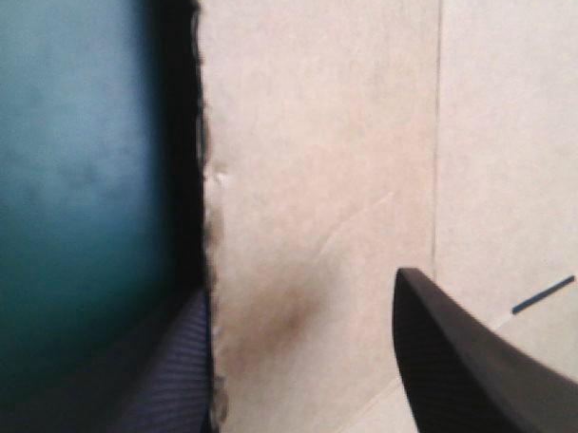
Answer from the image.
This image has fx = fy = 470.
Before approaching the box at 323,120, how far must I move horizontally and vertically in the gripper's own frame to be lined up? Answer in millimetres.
5 millimetres right, 43 millimetres up.
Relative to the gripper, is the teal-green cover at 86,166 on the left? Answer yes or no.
Yes.
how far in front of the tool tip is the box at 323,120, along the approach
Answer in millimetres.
21 millimetres.
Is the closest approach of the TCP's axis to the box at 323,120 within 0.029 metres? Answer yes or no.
No.
